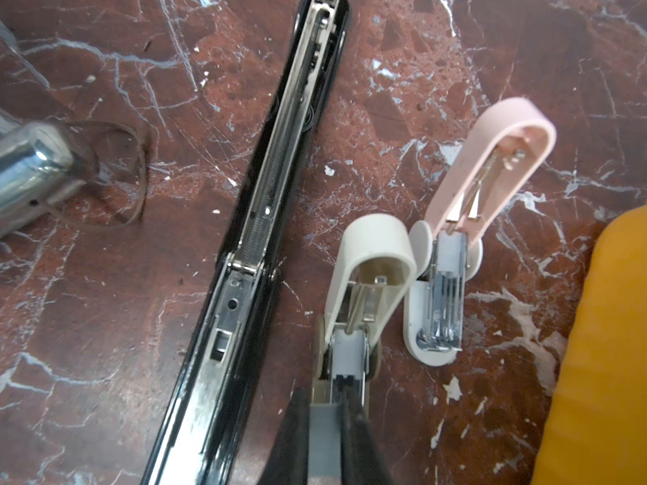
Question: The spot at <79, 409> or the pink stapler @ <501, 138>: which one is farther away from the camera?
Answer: My answer is the spot at <79, 409>.

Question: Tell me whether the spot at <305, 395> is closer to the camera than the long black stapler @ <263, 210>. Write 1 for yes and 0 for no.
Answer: 1

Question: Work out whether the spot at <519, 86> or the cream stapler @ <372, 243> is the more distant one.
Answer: The spot at <519, 86> lies farther out.

